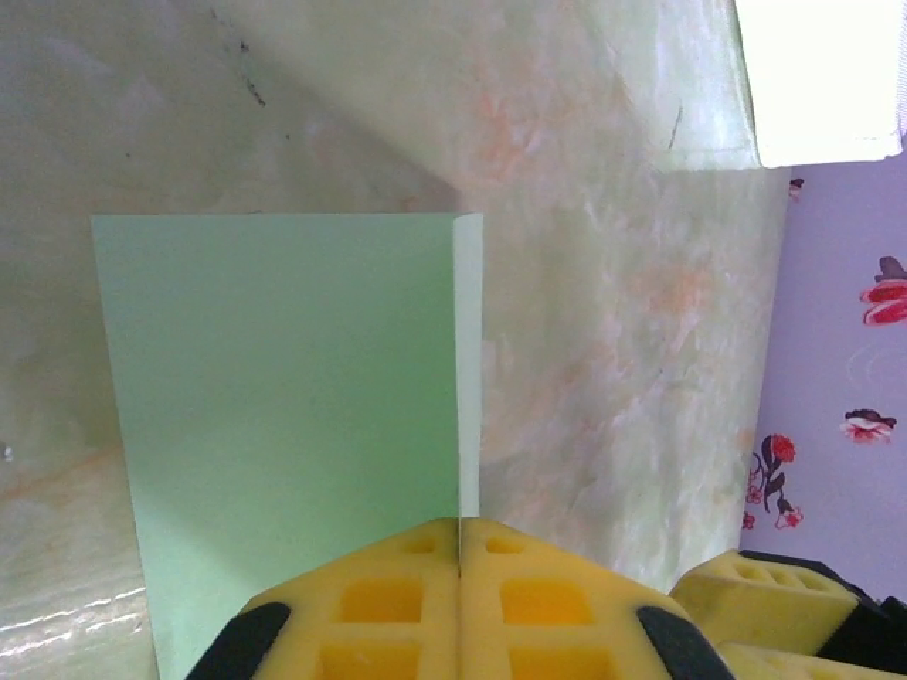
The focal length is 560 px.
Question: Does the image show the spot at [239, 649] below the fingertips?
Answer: Yes.

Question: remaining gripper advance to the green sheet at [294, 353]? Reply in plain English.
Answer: For the fingertips to be even with the green sheet at [294, 353], the arm must advance 0.036 m.

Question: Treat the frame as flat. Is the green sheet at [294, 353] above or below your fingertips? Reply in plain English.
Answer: The green sheet at [294, 353] appears above the fingertips in the frame.

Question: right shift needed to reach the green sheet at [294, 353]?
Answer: no

